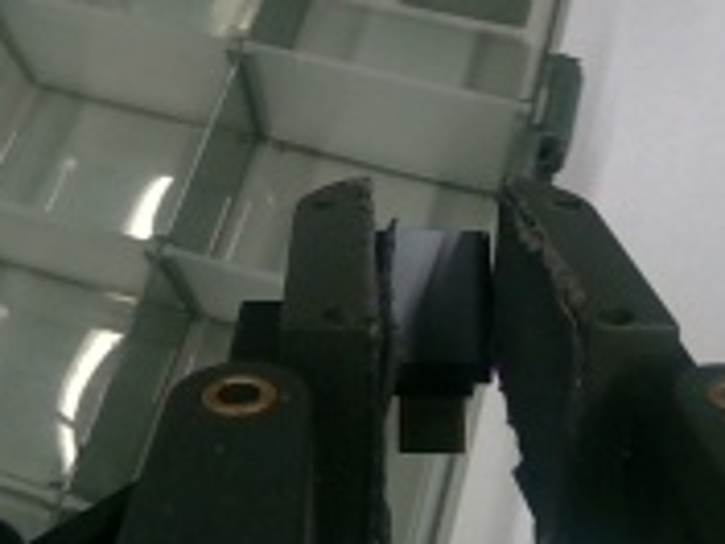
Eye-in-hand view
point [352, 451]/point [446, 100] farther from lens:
point [446, 100]
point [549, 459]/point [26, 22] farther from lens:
point [26, 22]
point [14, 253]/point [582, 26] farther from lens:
point [582, 26]
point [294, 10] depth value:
8.8 inches
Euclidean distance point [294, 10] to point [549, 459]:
6.6 inches
